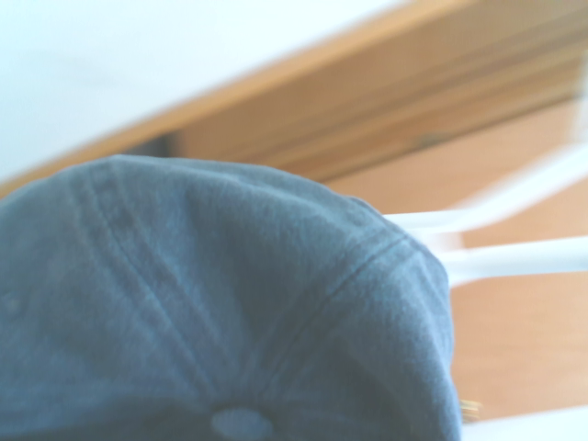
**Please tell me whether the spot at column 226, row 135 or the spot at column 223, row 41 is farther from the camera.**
spot at column 226, row 135

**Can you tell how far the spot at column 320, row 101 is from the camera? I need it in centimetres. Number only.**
231

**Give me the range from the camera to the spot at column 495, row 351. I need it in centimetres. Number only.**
192

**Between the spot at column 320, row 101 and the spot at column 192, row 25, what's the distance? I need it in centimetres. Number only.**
152

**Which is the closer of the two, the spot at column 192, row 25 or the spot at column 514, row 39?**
spot at column 192, row 25

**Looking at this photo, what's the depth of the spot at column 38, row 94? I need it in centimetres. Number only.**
89

